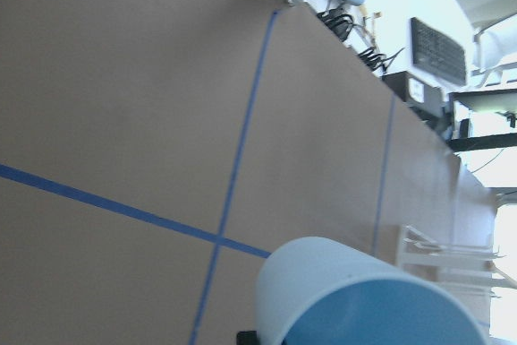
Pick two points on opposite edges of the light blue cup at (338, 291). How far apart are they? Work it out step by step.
Real span ≈ 8.5 cm
Edge pixels: (256, 291), (444, 291)
Apparent span = 444 - 256 = 188 px
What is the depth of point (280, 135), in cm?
61.7
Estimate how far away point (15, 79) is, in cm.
36.9
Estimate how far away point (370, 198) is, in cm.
78.8
